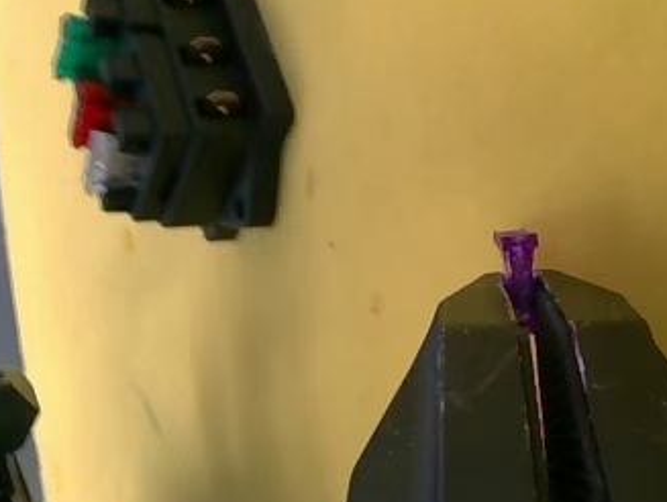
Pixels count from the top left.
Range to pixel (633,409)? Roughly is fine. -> 7 cm
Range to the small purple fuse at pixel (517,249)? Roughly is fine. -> 10 cm
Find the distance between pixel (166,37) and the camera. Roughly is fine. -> 18 cm
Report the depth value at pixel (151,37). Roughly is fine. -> 18 cm
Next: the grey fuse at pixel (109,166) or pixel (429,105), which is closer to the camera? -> pixel (429,105)
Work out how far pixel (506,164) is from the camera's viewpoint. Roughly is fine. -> 11 cm
